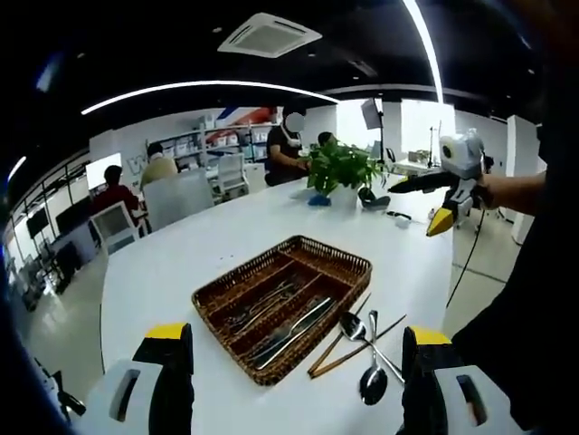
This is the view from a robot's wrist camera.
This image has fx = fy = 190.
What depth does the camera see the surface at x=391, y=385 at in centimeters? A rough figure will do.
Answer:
21 centimetres
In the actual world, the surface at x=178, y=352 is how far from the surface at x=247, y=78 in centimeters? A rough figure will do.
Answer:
498 centimetres
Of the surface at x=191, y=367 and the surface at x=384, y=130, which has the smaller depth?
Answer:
the surface at x=191, y=367
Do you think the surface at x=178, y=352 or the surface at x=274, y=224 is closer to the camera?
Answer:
the surface at x=178, y=352
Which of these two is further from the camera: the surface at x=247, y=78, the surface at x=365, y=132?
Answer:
the surface at x=365, y=132
